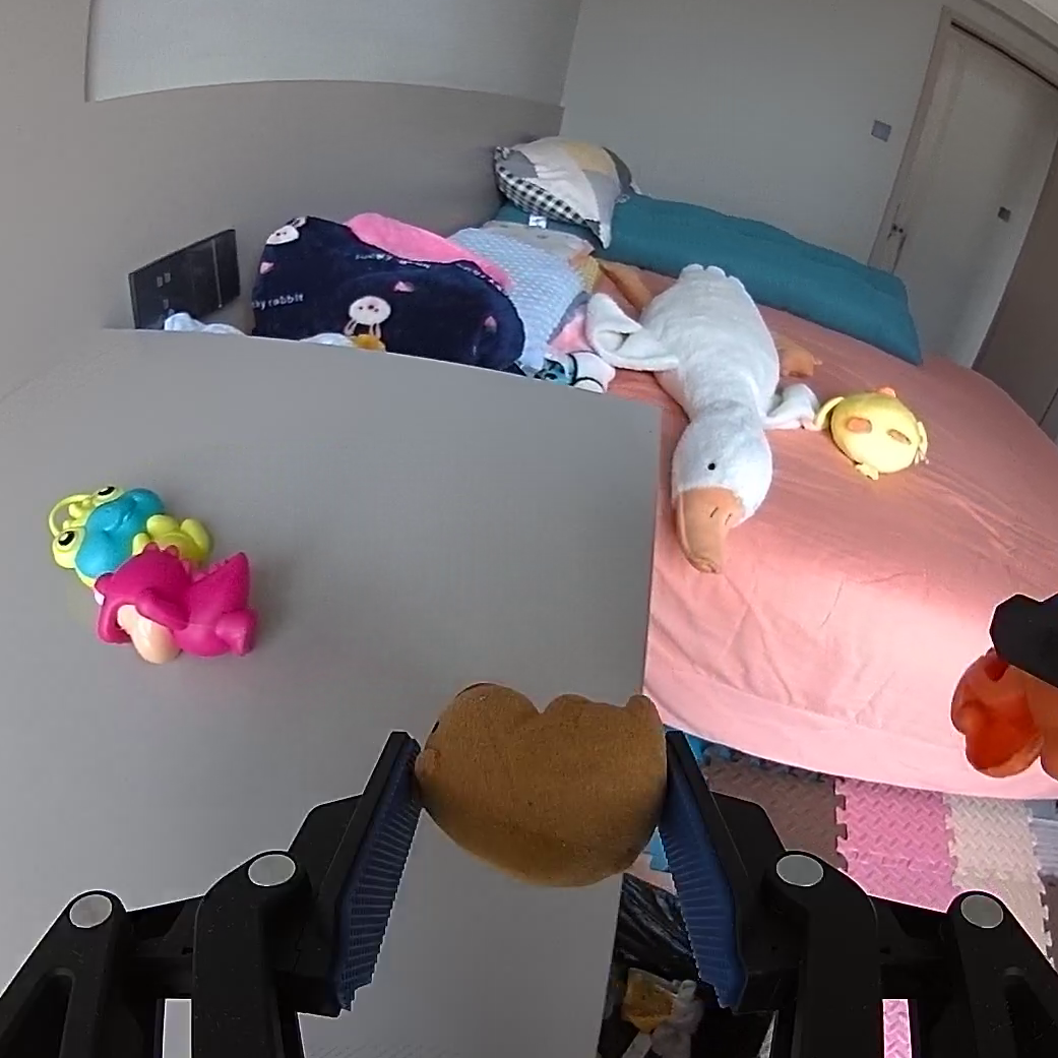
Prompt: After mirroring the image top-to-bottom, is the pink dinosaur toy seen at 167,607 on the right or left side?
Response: left

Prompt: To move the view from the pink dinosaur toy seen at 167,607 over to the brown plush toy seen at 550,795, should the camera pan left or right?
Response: right

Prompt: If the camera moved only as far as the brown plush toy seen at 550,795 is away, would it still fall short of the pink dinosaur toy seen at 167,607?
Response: yes

